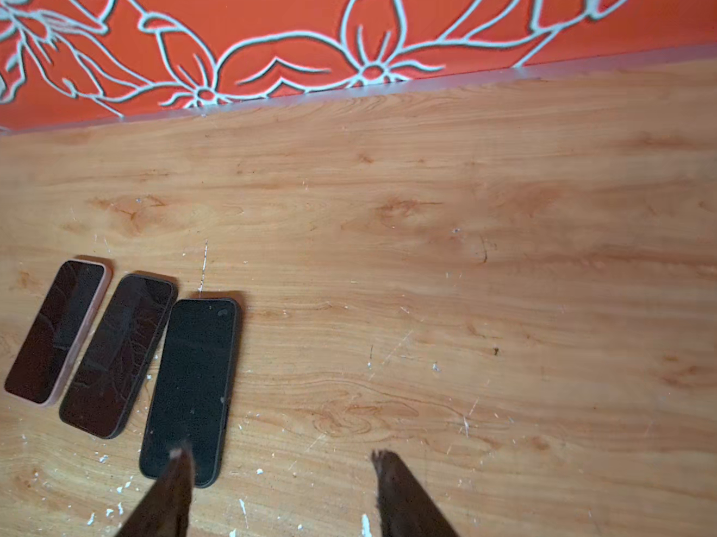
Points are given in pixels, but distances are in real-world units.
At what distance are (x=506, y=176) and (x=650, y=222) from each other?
0.110 m

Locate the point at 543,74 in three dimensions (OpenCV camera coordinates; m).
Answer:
(0.187, -0.191, 0.428)

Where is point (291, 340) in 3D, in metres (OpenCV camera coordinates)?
(-0.064, 0.062, 0.331)

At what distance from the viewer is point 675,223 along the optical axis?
0.346 m

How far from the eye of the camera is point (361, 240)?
0.365 m

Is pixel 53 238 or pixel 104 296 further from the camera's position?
pixel 53 238

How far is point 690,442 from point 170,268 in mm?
437

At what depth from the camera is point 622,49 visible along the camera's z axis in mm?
442

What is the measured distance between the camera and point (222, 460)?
0.292m

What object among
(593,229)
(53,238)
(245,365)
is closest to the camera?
(245,365)

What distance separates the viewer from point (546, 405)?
0.973 feet

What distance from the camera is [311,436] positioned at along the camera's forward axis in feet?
0.973

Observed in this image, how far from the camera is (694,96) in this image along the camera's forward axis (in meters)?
0.393

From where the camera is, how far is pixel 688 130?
0.379 m

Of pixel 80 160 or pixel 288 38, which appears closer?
pixel 288 38

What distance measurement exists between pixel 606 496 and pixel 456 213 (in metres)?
0.218

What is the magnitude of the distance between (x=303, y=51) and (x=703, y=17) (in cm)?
38.8

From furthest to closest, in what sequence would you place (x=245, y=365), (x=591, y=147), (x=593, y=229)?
(x=591, y=147) > (x=593, y=229) > (x=245, y=365)

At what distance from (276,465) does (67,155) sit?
0.513m

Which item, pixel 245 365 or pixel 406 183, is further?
pixel 406 183

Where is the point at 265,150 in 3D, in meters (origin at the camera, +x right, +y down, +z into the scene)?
(-0.115, -0.135, 0.427)

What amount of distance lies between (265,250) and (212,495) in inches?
8.39

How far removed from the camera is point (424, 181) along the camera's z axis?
387 mm
